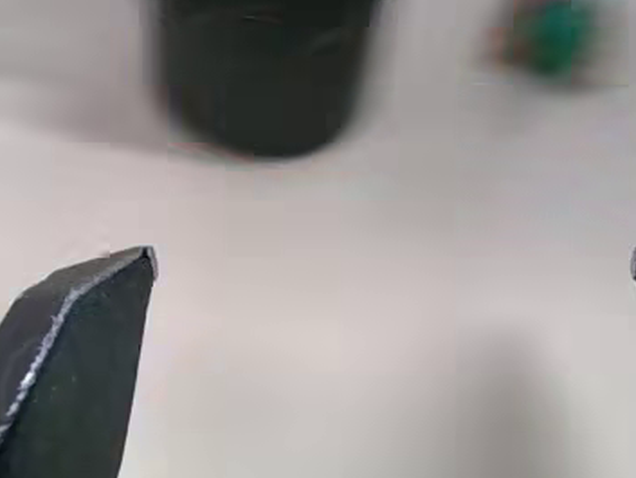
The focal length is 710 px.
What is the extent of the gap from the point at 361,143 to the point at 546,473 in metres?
0.08

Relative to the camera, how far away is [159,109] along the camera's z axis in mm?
160

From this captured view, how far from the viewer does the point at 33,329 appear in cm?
7.1

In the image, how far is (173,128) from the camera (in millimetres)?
157

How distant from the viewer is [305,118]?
144mm

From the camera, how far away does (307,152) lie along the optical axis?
155mm

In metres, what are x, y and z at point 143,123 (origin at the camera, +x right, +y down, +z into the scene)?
(-0.038, -0.026, 0.157)

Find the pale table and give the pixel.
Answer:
(395, 394)

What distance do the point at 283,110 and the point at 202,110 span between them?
0.02 meters

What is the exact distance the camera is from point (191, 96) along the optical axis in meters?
0.14

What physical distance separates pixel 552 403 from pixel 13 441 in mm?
91

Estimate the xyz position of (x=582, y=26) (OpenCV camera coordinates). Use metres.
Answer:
(0.066, -0.053, 0.170)

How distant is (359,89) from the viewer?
0.489ft

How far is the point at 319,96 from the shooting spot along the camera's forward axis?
0.14 meters

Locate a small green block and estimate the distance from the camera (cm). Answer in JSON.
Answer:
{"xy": [552, 13], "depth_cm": 17.1}

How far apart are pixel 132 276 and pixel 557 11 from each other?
0.13m
